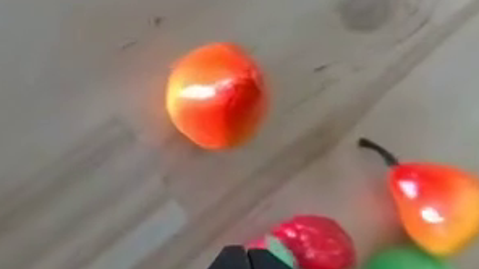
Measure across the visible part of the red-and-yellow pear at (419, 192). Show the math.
Actual span ≈ 2.6 cm
Endpoints: (407, 234), (429, 162)
Apparent span = √((429 − 407)² + (234 − 162)²) = 75 px
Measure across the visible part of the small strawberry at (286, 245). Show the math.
Actual span ≈ 3.0 cm
Endpoints: (251, 245), (351, 245)
Apparent span = 351 − 251 = 100 px
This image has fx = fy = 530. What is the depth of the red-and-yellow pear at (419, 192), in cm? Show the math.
Depth = focal length × actual span ÷ apparent span = 530 × 2.6 ÷ 75 = 18.4 cm
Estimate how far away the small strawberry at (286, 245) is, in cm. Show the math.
Depth = focal length × actual span ÷ apparent span = 530 × 3.0 ÷ 100 = 15.9 cm
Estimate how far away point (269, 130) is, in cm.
17.6
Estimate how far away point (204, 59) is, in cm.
14.8
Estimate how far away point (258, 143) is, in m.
0.174
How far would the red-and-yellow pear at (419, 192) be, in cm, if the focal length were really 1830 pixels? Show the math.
Depth = focal length × actual span ÷ apparent span = 1830 × 2.6 ÷ 75 = 63.4 cm
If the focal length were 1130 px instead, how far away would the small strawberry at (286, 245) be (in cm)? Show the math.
Depth = focal length × actual span ÷ apparent span = 1130 × 3.0 ÷ 100 = 33.9 cm
